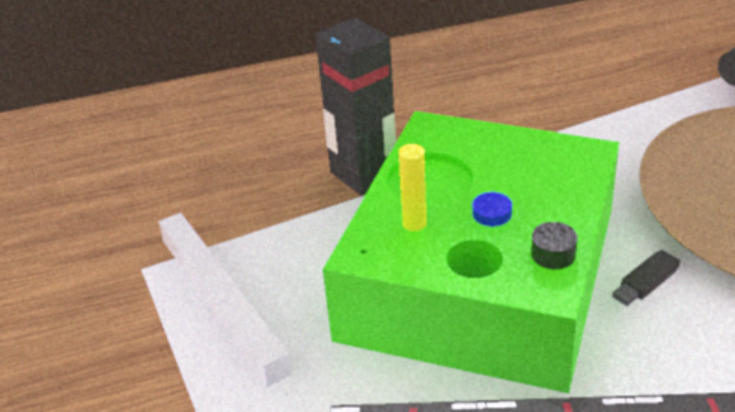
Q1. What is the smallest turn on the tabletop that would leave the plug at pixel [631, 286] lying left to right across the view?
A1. 40°.

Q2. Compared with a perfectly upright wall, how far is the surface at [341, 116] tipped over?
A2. 0°.

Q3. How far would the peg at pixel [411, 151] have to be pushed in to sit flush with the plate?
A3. 2in.

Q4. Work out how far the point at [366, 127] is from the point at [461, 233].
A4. 5in.

